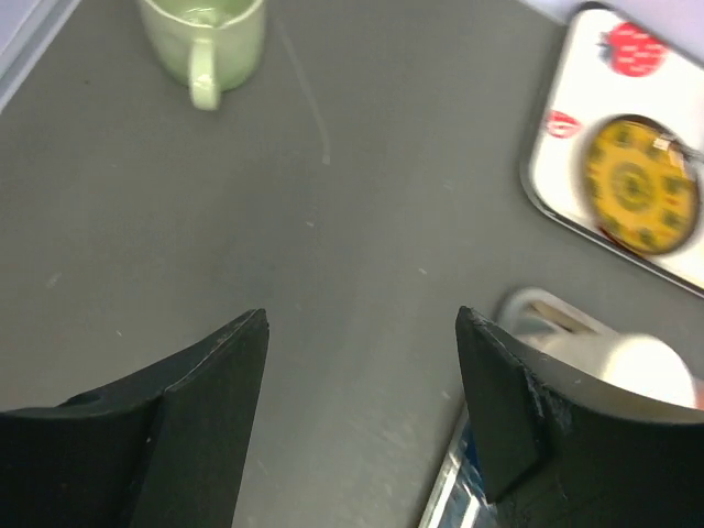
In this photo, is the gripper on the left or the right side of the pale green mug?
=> Right.
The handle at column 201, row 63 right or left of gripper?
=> Left.
